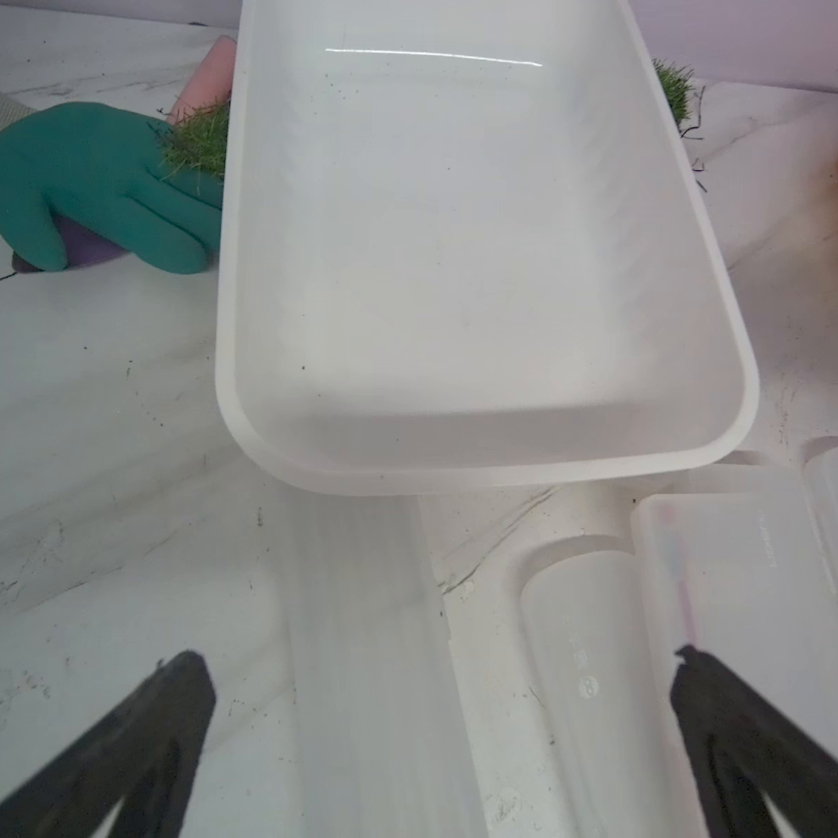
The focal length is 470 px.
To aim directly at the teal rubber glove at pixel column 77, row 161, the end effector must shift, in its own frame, up.
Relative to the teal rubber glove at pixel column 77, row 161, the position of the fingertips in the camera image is lower.
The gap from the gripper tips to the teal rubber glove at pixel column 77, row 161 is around 14.6 in.
